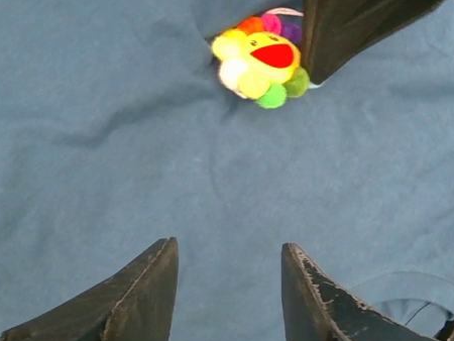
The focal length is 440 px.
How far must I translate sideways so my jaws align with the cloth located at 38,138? left by 10.1 centimeters
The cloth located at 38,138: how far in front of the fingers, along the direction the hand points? 8.2 centimeters
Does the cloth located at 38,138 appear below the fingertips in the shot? no
